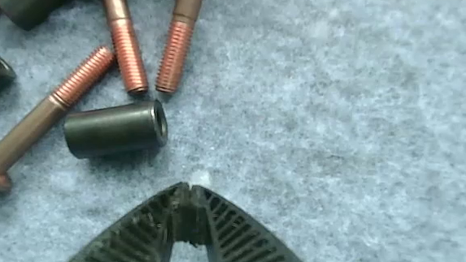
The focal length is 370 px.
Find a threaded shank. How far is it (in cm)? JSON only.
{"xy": [90, 70], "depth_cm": 14.6}
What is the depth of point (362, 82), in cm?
13.9
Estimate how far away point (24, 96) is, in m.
0.154
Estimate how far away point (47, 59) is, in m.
0.155
